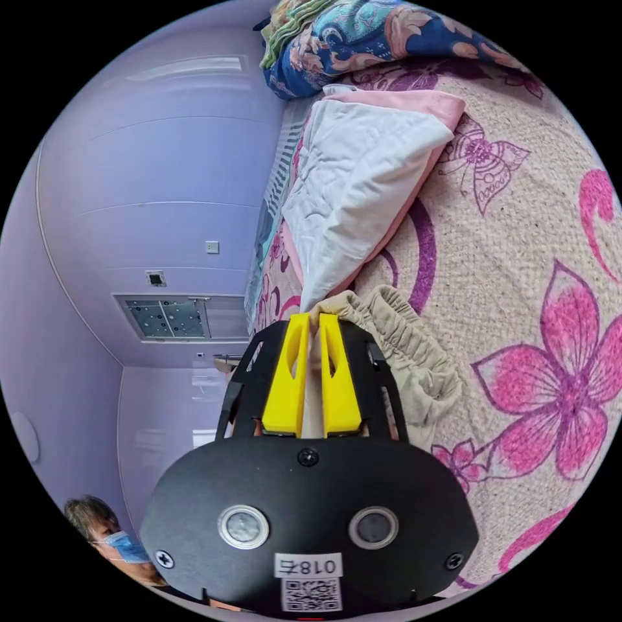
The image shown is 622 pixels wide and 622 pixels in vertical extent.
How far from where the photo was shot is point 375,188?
0.113 m

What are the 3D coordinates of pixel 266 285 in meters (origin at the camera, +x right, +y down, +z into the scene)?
(-0.162, -0.110, 0.646)

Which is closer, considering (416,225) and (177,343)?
(416,225)

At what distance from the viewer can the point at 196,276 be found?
1.289 meters

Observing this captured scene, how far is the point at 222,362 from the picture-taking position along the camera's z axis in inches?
90.10

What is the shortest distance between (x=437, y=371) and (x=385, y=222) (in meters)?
0.122

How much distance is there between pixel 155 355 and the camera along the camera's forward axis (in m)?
1.959

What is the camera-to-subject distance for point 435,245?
0.115 meters

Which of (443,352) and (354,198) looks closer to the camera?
(443,352)

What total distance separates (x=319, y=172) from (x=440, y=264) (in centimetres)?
24.3

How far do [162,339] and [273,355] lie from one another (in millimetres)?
2500

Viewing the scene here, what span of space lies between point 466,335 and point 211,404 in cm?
299.7

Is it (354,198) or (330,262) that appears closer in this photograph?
(354,198)

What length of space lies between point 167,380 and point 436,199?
129.81 inches

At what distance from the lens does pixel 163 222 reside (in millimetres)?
864

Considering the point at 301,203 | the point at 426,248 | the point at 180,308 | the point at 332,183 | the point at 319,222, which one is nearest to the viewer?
the point at 426,248

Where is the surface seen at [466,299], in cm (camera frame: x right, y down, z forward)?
(10.1, -1.1, 9.4)

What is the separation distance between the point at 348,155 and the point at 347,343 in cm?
22.3

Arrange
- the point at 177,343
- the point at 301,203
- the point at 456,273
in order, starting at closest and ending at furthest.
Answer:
1. the point at 456,273
2. the point at 301,203
3. the point at 177,343

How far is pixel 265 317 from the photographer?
691mm

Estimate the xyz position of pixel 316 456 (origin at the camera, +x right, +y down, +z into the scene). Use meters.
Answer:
(0.002, 0.042, 0.045)

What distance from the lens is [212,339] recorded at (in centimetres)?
202.6

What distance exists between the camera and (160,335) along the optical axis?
1737 millimetres
